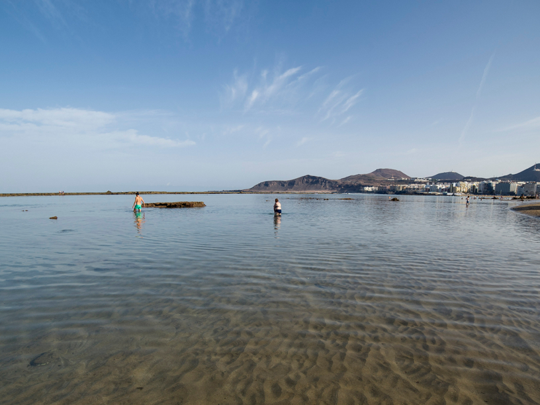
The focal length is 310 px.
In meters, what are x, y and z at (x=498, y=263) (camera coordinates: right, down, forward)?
(9.04, 2.48, 13.00)

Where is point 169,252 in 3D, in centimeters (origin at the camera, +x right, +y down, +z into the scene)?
(-476, 239, 1424)

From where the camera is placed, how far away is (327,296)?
8.61 meters

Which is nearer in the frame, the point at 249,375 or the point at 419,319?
the point at 249,375

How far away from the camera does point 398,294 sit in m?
8.90

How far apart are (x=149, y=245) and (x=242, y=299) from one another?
942cm

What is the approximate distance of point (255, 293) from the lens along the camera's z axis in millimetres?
8756

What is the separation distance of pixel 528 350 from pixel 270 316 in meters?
4.85

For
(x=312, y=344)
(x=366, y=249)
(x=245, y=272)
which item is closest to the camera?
(x=312, y=344)

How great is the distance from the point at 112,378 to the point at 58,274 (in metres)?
7.67

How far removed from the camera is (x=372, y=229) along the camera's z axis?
77.2 ft

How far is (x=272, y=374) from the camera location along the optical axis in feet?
16.3

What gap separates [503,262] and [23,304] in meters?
16.8

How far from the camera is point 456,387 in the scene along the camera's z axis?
477 centimetres

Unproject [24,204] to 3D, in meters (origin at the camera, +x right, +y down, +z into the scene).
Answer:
(-60.17, 0.71, 71.82)

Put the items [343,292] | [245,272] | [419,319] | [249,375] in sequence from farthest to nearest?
[245,272], [343,292], [419,319], [249,375]

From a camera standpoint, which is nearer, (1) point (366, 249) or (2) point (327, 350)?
(2) point (327, 350)

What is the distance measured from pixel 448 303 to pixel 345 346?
3.94 meters

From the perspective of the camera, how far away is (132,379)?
15.5 ft

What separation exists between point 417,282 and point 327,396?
22.0 ft

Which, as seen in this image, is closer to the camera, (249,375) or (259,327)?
(249,375)

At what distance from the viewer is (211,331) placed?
6.38m

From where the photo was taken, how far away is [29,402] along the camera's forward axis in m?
4.09
